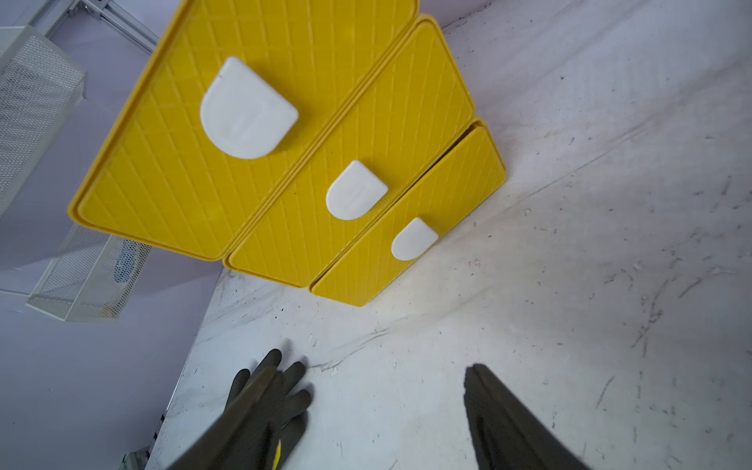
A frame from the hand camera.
Along where the gripper points, the separation between its tips and the lowest drawer at column 455, row 183 is 5 in.
Horizontally, the lowest drawer at column 455, row 183 is offset from the gripper to the right.
